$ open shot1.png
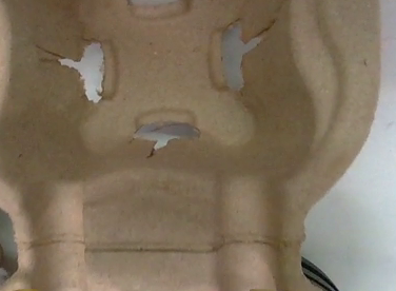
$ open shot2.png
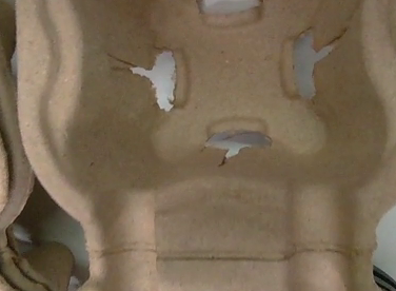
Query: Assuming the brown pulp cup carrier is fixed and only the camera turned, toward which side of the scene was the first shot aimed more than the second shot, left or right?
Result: Right.
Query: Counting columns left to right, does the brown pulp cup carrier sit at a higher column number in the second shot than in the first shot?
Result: Yes.
